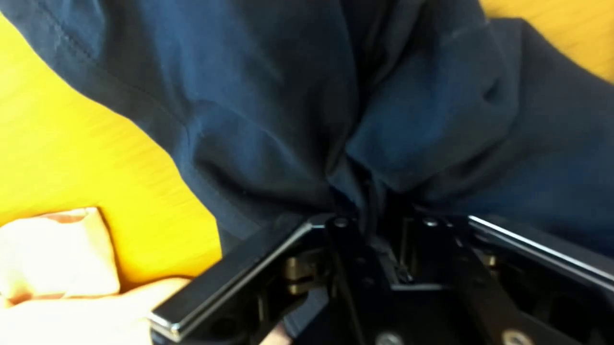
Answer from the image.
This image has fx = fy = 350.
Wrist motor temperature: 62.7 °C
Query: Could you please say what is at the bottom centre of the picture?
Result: It is a black mechanical gripper.
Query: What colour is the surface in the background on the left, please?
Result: Yellow-orange
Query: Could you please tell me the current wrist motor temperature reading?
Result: 62.7 °C
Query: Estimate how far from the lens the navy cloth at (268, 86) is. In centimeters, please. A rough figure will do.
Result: 13
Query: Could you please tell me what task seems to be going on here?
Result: The gripper seems to be grasping and handling a piece of fabric.
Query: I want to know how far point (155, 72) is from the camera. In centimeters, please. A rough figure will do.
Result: 15
